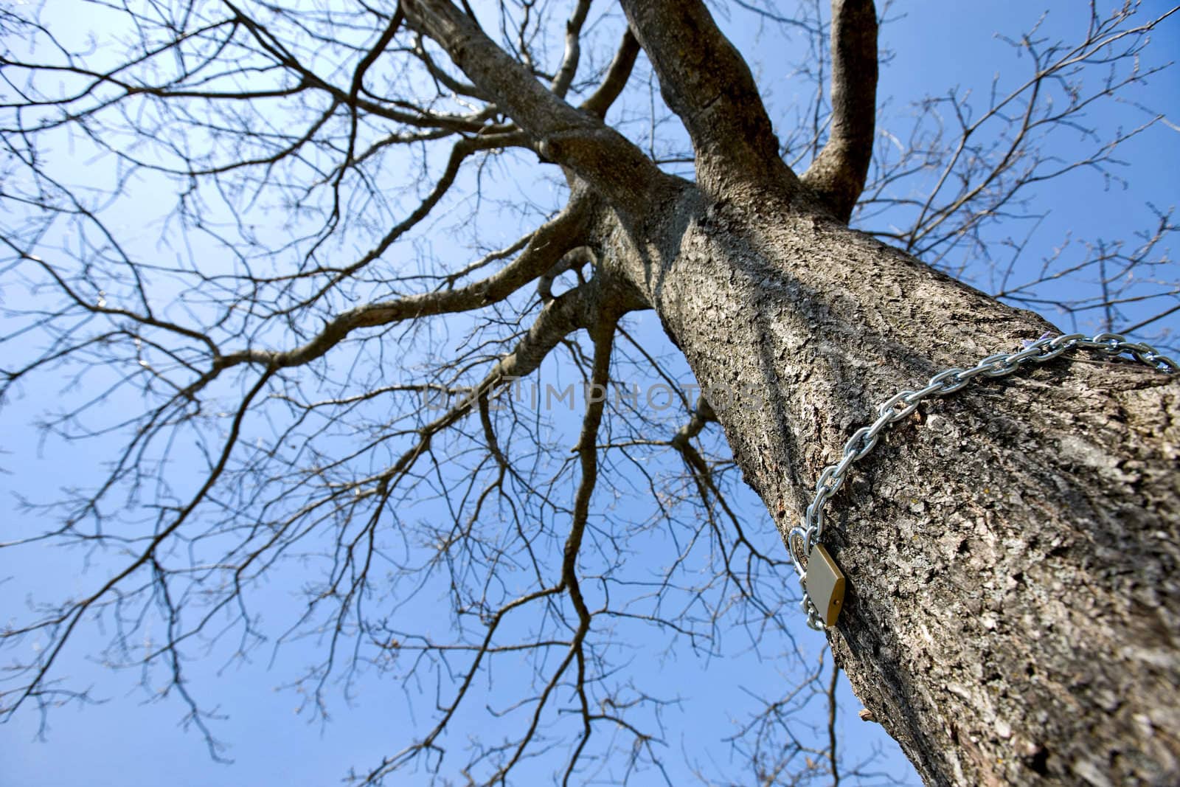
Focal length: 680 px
Q1. What distance separates the padlock from the camera?
[A] 186.4 cm
[B] 42.5 cm
[C] 113.9 cm
[D] 69.5 cm
A1. B

